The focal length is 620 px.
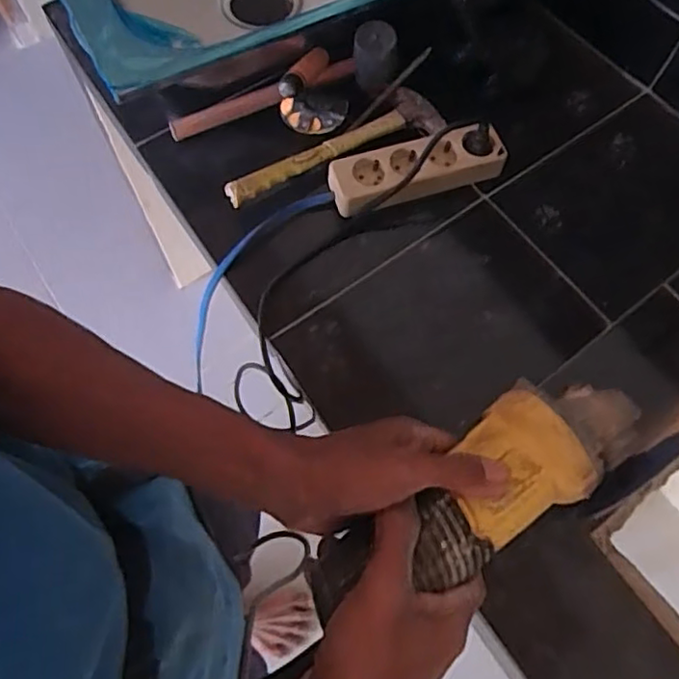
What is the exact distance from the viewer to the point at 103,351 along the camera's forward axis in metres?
0.392

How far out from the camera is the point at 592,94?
2.468ft

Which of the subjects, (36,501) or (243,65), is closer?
(36,501)

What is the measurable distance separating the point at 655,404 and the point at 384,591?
30.4 centimetres

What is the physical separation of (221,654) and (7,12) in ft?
7.207

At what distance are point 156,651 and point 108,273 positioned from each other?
4.767ft

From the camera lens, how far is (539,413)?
42.0 cm

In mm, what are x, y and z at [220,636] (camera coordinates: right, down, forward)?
(-90, 215, 517)

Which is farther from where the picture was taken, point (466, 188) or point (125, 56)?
point (466, 188)

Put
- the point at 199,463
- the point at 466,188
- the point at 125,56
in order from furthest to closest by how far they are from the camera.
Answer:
the point at 466,188 → the point at 125,56 → the point at 199,463

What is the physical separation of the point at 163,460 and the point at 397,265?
0.379 m

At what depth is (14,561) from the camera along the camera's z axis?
12.63 inches

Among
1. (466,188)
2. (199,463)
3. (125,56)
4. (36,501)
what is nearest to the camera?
(36,501)

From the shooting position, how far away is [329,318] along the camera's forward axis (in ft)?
2.166

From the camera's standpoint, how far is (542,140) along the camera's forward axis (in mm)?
787

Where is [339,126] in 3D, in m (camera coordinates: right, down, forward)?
(0.000, -0.267, 0.731)

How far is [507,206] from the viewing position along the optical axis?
71.0 cm

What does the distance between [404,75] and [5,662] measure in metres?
0.683

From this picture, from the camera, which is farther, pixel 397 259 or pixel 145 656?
pixel 397 259

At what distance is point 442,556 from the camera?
0.396 meters

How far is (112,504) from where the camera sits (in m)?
0.452

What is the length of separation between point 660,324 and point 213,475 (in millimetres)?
404

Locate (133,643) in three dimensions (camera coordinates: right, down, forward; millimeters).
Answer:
(-120, 171, 401)
